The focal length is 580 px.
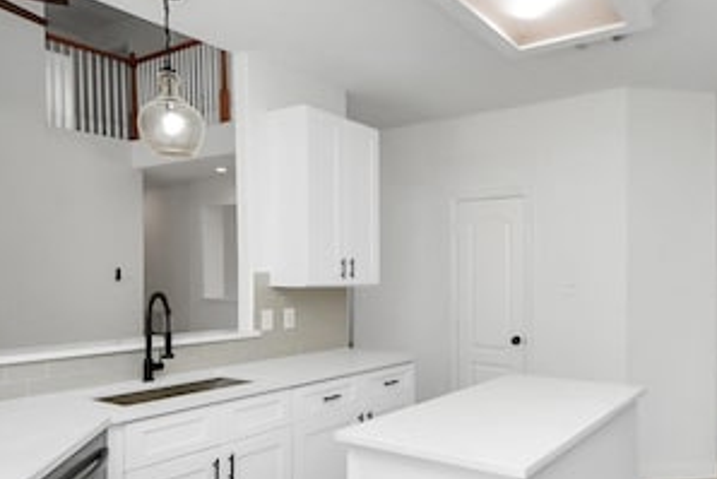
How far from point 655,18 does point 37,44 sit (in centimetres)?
473

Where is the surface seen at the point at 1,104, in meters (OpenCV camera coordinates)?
(-2.66, -1.02, 4.94)

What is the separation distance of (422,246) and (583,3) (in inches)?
115

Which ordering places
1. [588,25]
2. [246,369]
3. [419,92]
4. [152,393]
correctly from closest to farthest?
[588,25] < [152,393] < [246,369] < [419,92]

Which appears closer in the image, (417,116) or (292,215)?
(292,215)

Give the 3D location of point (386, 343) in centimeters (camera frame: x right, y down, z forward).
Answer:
(30, 92, 513)

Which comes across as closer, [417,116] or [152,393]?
[152,393]

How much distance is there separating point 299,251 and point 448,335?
1779 mm

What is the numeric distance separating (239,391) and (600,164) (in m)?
2.81

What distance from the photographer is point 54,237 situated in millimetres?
5315

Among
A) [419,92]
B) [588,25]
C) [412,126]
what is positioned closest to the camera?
[588,25]

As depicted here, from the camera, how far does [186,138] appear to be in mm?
2781

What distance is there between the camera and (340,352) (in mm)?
3855

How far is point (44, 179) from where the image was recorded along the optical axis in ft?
17.2

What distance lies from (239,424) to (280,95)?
6.39ft

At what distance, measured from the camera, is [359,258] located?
12.4 feet

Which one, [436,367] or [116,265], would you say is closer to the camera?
[436,367]

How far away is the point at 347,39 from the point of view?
3222mm

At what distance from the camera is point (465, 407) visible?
6.87 feet

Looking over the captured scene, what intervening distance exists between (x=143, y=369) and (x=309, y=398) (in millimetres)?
800

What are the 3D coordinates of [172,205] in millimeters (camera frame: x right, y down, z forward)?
(-2200, -403, 7622)

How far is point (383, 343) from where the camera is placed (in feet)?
16.9

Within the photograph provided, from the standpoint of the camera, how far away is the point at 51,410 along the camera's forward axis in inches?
93.4
